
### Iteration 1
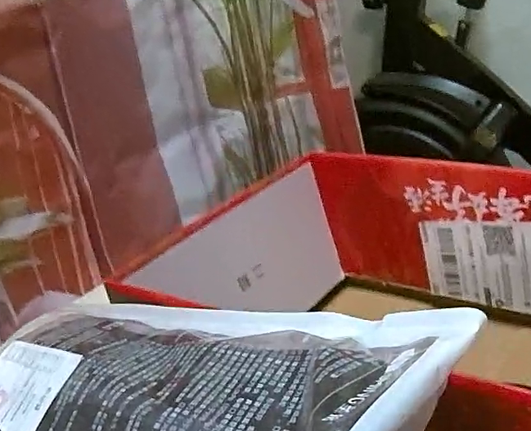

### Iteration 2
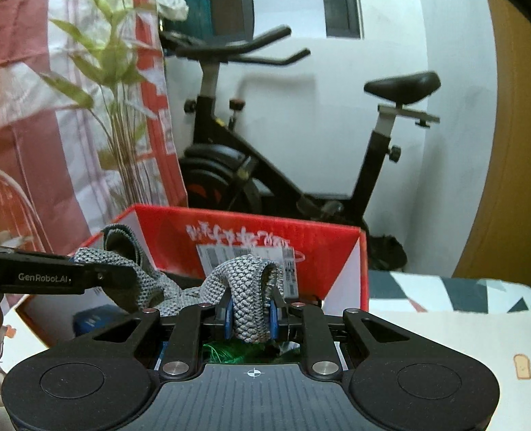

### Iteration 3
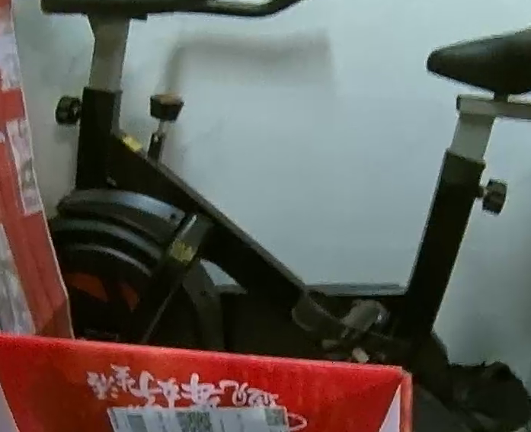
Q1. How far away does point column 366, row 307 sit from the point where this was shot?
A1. 76 cm

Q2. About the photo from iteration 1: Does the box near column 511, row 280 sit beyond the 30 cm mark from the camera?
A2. yes

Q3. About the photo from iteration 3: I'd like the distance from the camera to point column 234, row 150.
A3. 119 cm

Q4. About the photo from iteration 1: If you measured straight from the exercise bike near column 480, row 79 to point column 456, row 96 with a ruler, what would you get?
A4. 5 cm

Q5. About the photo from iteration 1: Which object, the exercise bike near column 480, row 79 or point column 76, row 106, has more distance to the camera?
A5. the exercise bike near column 480, row 79

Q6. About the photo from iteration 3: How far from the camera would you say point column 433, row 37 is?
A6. 104 cm

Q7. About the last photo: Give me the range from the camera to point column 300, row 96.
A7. 113 cm

